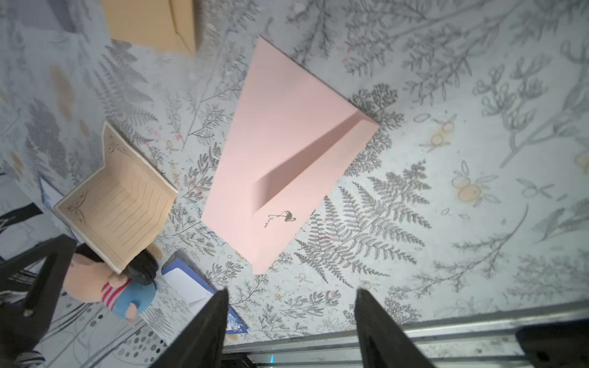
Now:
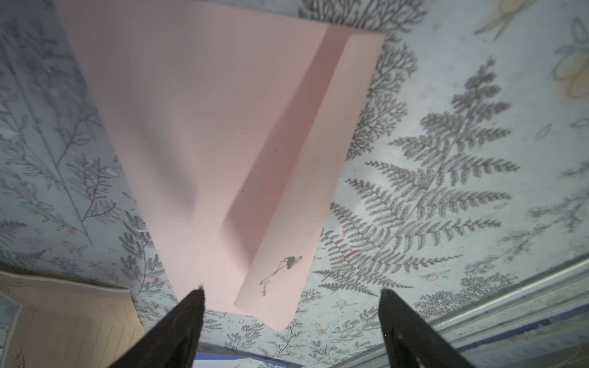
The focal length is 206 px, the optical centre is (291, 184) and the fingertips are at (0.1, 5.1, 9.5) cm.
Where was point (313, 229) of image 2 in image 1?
[309, 205]
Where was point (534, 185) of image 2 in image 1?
[438, 244]
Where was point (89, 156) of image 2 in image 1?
[220, 106]
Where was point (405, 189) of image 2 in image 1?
[368, 208]
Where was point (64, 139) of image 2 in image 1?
[215, 92]
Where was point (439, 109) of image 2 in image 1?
[396, 172]
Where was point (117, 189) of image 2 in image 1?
[221, 128]
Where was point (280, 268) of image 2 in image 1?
[281, 215]
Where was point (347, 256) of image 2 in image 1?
[320, 238]
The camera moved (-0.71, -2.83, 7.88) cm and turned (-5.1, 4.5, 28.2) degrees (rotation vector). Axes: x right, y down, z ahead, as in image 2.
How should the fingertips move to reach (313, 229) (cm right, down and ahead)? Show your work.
Same point in image 1: (309, 205)
Lens distortion: small
Without the rotation = (309, 205) rotated by (5.1, -4.5, -28.2) degrees = (297, 180)
Shift in y = 180 - 229 = -49 px
Pixels from centre = 180 - 184 = -4 px
Depth = (focal length · move down - pixels from centre · move ahead) / shift = (206 · (-2.83) - (-4) · 7.88) / (-49) = (-582.98 - (-31.52)) / (-49) = -551.46 / (-49) = 11.3 cm
Right of the camera ≈ 1.2 cm
Down from the camera ≈ 2.3 cm
From the fingertips = (right, down, depth) - fingertips = (1.2, 2.3, 11.3) - (0.1, 5.1, 9.5) = (1.1, -2.8, 1.8) cm
Between the fingers? no
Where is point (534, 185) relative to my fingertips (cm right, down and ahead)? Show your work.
Same point in image 1: (438, 244)
Lens distortion: small
Without the rotation = (438, 244) rotated by (5.1, -4.5, -28.2) degrees = (420, 155)
Shift in x = 420 - 534 = -114 px
Pixels from centre = 420 - 291 = 129 px
Depth = (focal length · move right - pixels from centre · move ahead) / shift = (206 · (-0.71) - 129 · 7.88) / (-114) = (-146.26 - 1016.52) / (-114) = -1162.78 / (-114) = 10.2 cm
Right of the camera = (x - centre x) · depth / focal length = (534 - 291) · 10.2 / 206 = 12.0 cm
Down from the camera = (y - centre y) · depth / focal length = (185 - 184) · 10.2 / 206 = 0.0 cm
From the fingertips = (right, down, depth) - fingertips = (12.0, 0.0, 10.2) - (0.1, 5.1, 9.5) = (11.9, -5.1, 0.7) cm
Between the fingers? no
